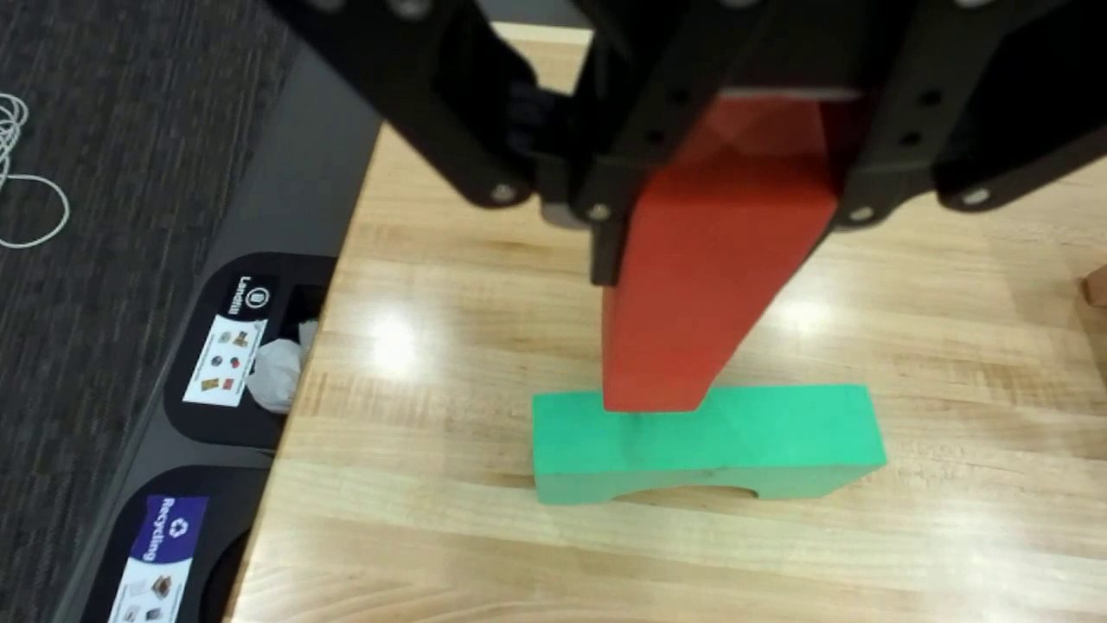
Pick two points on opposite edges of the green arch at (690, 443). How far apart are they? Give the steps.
Real size ≈ 13.1 cm
Endpoints: (533, 448), (881, 439)
Apparent size = √((881 − 533)² + (448 − 439)²) = 348 px
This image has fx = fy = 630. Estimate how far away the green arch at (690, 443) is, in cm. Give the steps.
Depth = focal length × real size / apparent size = 630 × 13.1 / 348 = 23.7 cm
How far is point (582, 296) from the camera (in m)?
0.33
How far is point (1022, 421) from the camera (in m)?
0.30
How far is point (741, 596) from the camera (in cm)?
26.9
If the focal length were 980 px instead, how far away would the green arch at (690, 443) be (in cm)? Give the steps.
Depth = focal length × real size / apparent size = 980 × 13.1 / 348 = 36.9 cm
